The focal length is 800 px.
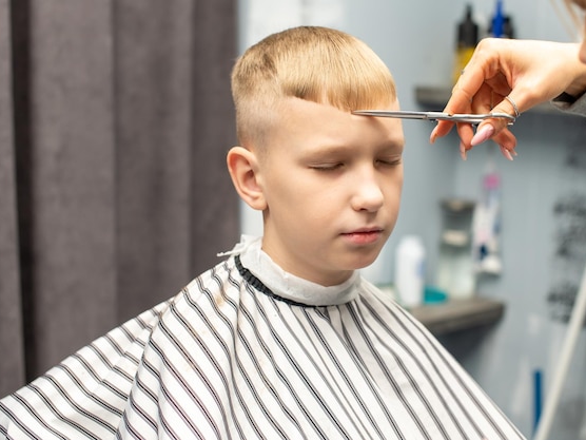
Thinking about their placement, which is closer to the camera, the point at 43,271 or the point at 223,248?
the point at 43,271

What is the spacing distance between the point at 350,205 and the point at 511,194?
166 cm

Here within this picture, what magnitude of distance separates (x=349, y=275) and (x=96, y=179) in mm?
859

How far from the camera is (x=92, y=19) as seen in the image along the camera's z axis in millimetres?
1884

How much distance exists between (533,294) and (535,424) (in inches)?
16.7

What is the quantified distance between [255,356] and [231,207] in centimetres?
112

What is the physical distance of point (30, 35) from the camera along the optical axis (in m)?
1.83

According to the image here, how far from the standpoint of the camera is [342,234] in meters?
1.20

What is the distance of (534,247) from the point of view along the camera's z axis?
2665 millimetres

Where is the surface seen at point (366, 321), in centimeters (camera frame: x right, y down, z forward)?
(13, 17, 137)

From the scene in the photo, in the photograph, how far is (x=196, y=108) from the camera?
2.21m

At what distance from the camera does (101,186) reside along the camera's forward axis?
76.8 inches

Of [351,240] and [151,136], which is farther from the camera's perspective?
[151,136]

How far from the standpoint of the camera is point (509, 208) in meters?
2.72

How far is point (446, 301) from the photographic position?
278 cm

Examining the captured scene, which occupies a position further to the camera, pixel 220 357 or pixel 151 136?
pixel 151 136

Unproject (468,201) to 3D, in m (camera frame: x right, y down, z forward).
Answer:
(0.62, -0.07, 2.85)

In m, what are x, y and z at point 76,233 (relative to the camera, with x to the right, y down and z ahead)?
(-0.53, 0.03, 1.93)

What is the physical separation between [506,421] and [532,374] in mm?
1480

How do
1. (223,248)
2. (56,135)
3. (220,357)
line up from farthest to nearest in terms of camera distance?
(223,248), (56,135), (220,357)

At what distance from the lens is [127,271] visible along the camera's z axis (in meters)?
2.12

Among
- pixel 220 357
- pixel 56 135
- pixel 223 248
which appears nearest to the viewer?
pixel 220 357

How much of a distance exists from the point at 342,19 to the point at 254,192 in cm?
137
